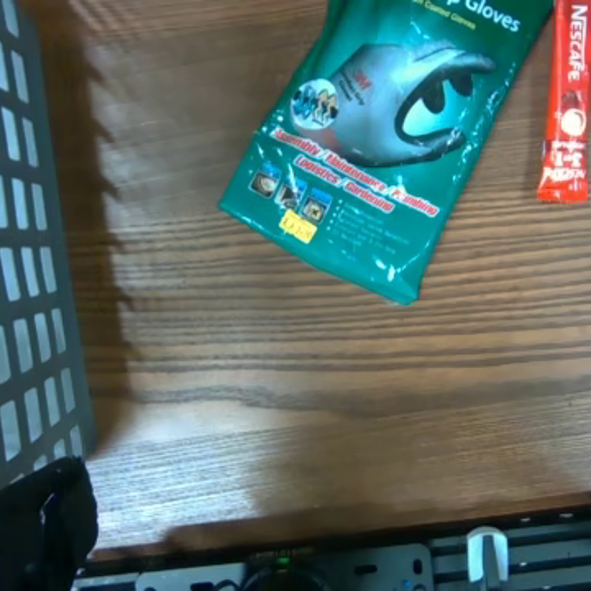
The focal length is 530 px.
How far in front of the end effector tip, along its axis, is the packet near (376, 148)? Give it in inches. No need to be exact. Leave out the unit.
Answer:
11
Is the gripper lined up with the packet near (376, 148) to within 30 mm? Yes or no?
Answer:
Yes.
